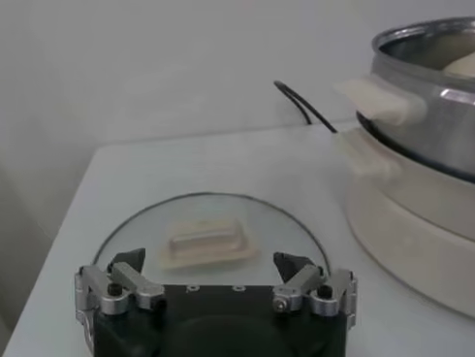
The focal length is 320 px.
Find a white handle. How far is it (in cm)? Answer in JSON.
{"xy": [387, 104], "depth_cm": 26.6}
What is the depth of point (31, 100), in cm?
60.0
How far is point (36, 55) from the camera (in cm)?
56.0
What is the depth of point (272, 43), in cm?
57.2
